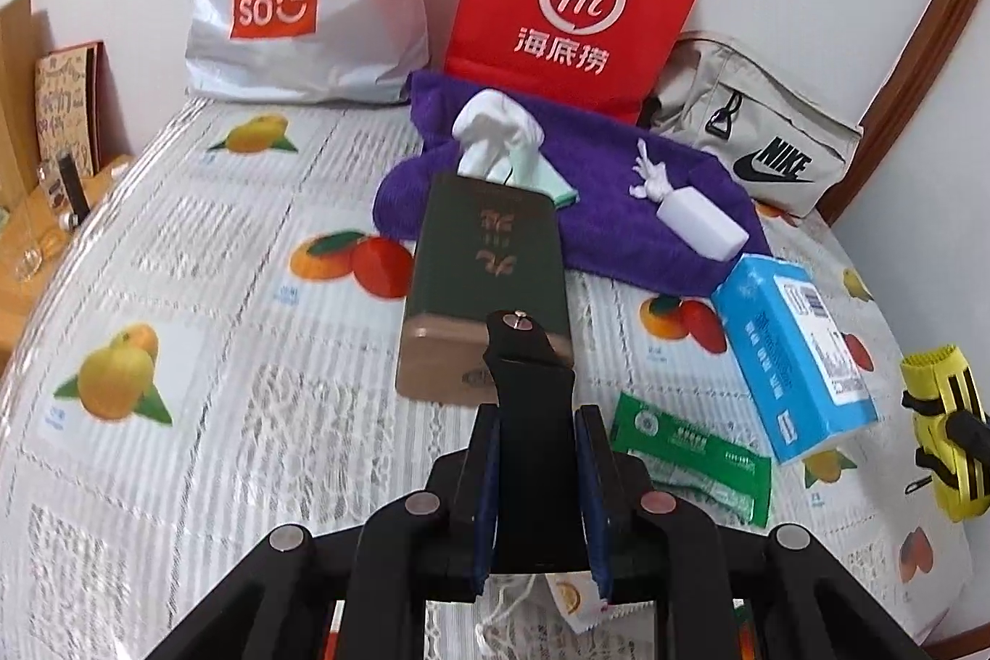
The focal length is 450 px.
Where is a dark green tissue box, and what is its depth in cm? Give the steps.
Position in the image: (487, 265)
Edge pixels: (409, 282), (566, 305)
Size in the image = sqrt((566 - 409)**2 + (305 - 282)**2) = 159 px
Real size ~ 7.6 cm
Depth = focal length * real size / size in the image = 450 * 7.6 / 159 = 21.5 cm
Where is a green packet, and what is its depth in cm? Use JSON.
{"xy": [689, 462], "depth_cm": 25.0}
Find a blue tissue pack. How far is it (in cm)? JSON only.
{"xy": [791, 352], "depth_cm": 27.4}
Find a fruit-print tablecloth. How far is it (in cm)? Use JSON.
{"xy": [180, 309], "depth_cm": 20.1}
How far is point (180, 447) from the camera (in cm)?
15.9
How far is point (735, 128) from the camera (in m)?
0.473
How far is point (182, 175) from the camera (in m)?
0.260
